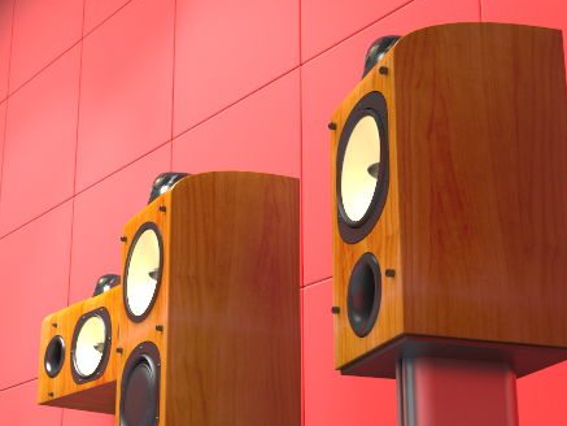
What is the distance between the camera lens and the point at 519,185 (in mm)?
1365

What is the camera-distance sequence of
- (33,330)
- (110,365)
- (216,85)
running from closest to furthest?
(110,365) < (216,85) < (33,330)

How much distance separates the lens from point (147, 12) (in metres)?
3.13

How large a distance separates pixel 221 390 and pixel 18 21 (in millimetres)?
2444

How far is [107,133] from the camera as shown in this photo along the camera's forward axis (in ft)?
10.4

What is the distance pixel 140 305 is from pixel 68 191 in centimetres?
152

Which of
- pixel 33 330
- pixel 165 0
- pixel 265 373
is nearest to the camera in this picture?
pixel 265 373

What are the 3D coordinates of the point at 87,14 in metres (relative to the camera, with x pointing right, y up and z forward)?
(-0.58, 0.59, 3.42)

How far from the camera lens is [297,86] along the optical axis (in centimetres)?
251

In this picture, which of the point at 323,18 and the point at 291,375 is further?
the point at 323,18

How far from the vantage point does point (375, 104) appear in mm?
1400

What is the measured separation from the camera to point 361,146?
1.46 m

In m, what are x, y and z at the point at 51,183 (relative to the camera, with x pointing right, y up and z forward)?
(-0.69, 0.09, 3.38)

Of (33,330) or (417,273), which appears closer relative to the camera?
(417,273)

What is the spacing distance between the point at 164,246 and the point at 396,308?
1.89 feet

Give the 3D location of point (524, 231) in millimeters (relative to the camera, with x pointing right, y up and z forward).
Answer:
(277, -22, 1346)

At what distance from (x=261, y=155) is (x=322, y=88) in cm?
22

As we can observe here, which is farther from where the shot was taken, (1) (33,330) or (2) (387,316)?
(1) (33,330)

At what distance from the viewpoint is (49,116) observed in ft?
11.4

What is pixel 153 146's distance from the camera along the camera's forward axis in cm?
295

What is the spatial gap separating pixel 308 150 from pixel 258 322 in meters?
0.73

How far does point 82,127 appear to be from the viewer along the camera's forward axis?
10.8 ft

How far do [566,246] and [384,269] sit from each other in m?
0.22
